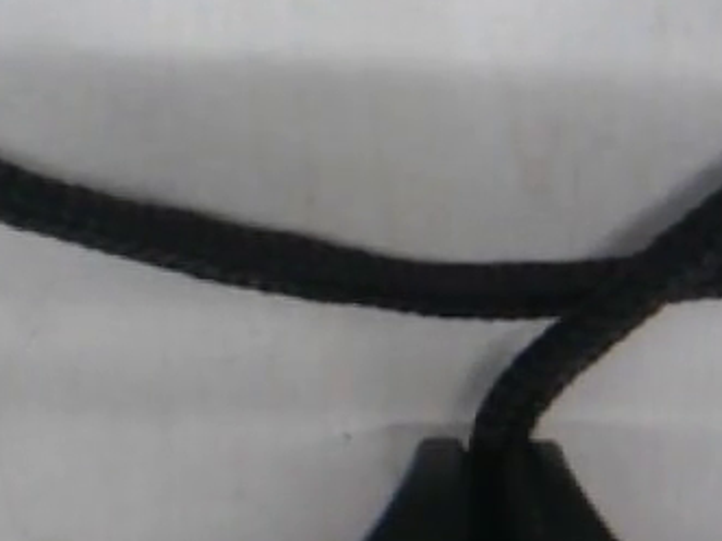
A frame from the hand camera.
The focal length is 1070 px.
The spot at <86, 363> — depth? It's roughly 0.125 m from the lens.
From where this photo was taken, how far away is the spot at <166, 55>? The spot at <166, 55> sits about 0.119 m away.
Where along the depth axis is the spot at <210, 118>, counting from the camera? 0.120 m, roughly.
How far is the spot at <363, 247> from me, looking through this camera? About 0.124 m.
